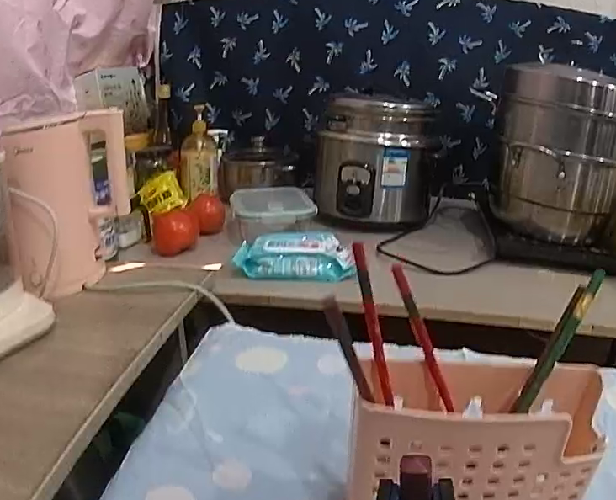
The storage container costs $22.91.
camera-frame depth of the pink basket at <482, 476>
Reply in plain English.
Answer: From the viewpoint of this photo, the pink basket at <482, 476> is 298 mm away.
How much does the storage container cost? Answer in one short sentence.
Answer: The storage container costs $22.91.
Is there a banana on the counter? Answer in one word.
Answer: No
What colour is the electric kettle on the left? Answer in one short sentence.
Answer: The kettle is pink.
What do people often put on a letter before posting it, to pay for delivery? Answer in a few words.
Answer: A postage stamp
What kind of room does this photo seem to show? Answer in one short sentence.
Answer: It shows a kitchen.
